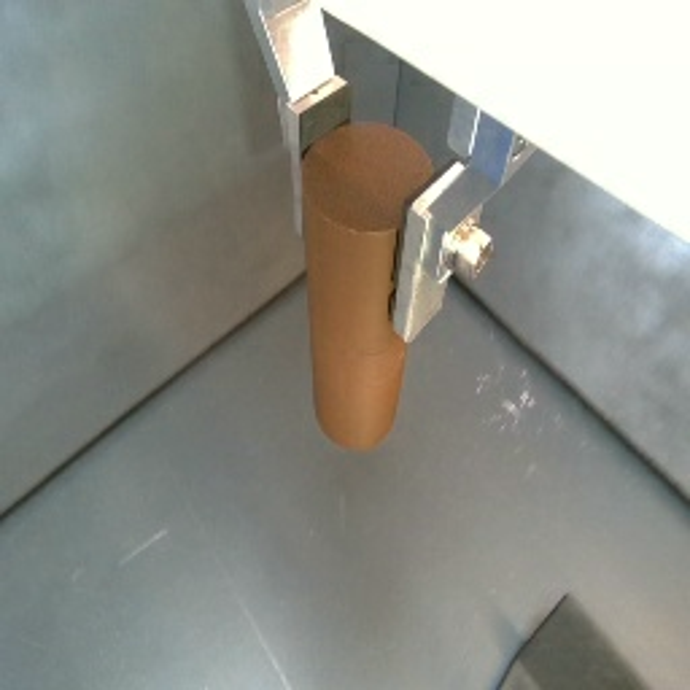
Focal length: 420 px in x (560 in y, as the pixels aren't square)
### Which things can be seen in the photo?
Brown cylinder, metal gripper jaws, bolt, dark block

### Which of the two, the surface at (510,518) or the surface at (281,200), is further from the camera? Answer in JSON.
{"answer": "surface at (281,200)"}

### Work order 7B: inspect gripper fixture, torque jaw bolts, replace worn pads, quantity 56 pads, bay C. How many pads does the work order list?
56 pads

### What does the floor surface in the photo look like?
Smooth grey with some pale scuffs

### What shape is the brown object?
It is a long, round cylinder.

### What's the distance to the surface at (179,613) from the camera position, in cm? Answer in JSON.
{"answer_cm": 24.3}

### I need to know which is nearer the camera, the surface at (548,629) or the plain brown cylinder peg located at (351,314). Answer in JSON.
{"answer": "plain brown cylinder peg located at (351,314)"}

